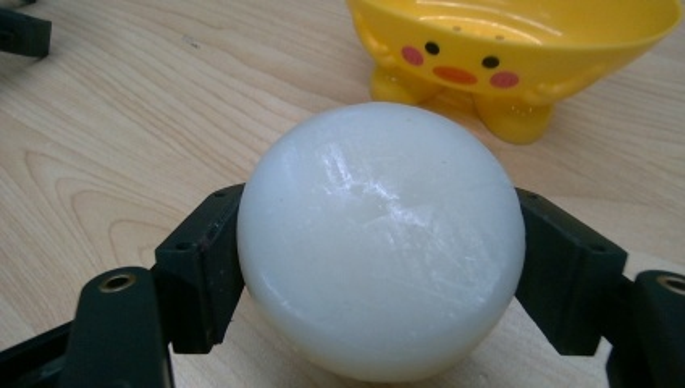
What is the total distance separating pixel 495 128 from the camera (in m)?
0.163

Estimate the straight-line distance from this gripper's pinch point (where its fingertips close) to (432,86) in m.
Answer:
0.092

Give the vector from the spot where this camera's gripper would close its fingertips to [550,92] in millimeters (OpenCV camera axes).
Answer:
(68, -44, 17)

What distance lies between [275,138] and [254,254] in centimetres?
10.9

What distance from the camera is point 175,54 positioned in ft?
0.711

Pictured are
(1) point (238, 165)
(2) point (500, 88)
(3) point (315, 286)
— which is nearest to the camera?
(3) point (315, 286)

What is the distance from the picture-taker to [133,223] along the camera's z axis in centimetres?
15.6

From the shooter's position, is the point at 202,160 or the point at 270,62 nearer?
the point at 202,160

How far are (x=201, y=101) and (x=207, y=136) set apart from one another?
27 mm

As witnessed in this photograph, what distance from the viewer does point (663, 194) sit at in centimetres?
14.4

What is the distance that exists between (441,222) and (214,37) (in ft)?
0.687

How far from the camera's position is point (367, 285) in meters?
0.067

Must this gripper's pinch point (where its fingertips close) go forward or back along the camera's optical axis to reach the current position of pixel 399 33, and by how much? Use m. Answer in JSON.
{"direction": "forward", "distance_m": 0.020}

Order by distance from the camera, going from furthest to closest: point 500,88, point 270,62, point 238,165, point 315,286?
point 270,62, point 238,165, point 500,88, point 315,286

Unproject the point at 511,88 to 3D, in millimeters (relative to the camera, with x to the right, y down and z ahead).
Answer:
(64, -40, 132)

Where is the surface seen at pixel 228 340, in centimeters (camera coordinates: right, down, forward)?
(-4.2, 5.4, 12.8)

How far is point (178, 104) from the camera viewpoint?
19.3 centimetres

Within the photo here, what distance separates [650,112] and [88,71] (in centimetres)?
30.9

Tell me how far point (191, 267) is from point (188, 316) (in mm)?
10

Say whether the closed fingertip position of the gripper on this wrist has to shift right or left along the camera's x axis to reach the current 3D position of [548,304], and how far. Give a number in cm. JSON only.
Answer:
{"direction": "right", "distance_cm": 3.6}

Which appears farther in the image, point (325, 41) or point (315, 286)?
point (325, 41)

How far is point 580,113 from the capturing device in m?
0.168

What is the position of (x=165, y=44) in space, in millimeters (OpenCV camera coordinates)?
(-112, -95, 223)

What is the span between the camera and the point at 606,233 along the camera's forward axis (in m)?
0.137

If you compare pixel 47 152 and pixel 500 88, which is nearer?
pixel 500 88

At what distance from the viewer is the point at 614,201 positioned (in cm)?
14.4

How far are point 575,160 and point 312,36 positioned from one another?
158mm
